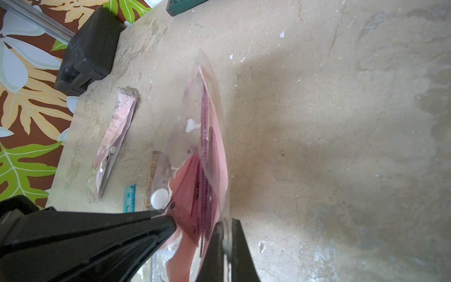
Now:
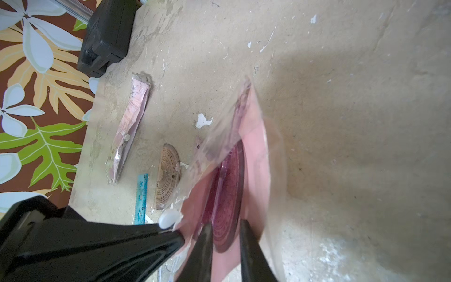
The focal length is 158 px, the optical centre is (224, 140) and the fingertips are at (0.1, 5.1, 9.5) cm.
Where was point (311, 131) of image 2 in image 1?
[289, 122]
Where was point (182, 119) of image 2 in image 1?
[171, 126]
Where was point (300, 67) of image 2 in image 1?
[275, 72]
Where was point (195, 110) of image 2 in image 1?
[184, 116]
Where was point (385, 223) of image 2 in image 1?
[354, 187]
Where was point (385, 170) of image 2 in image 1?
[348, 145]
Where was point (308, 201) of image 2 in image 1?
[292, 181]
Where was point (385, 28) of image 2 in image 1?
[335, 39]
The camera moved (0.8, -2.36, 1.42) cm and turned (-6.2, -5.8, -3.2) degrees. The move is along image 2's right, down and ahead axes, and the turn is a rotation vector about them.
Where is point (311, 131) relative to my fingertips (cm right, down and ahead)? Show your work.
In image 1: (289, 122)
Lens distortion: small
With the camera's turn undone = (289, 122) rotated by (6.2, 5.8, 3.2) degrees = (311, 107)
Shift in y = 107 - 131 = -24 px
Pixels from centre = 107 - 140 = -33 px
Depth = (focal length * move down - pixels from centre * move ahead) / shift = (158 * (-2.36) - (-33) * 1.42) / (-24) = (-372.88 - (-46.86)) / (-24) = -326.02 / (-24) = 13.6 cm
Right of the camera = (x - centre x) * depth / focal length = (311 - 224) * 13.6 / 158 = 7.5 cm
Down from the camera = (y - centre y) * depth / focal length = (131 - 140) * 13.6 / 158 = -0.8 cm
Offset = (right, down, depth) - fingertips = (7.5, -0.8, 13.6) - (0.1, 5.1, 9.5) = (7.4, -5.9, 4.1) cm
Is that point where the fingertips would close? no
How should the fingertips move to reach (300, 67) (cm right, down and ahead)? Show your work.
In image 1: (275, 72)
Lens distortion: small
With the camera's turn undone = (275, 72) rotated by (6.2, 5.8, 3.2) degrees = (301, 51)
Shift in y = 51 - 67 = -16 px
Pixels from centre = 51 - 140 = -89 px
Depth = (focal length * move down - pixels from centre * move ahead) / shift = (158 * (-2.36) - (-89) * 1.42) / (-16) = (-372.88 - (-126.38)) / (-16) = -246.5 / (-16) = 15.4 cm
Right of the camera ≈ 7.4 cm
Down from the camera ≈ -6.6 cm
Offset = (right, down, depth) - fingertips = (7.4, -6.6, 15.4) - (0.1, 5.1, 9.5) = (7.3, -11.7, 5.9) cm
Is that point where the fingertips would close? no
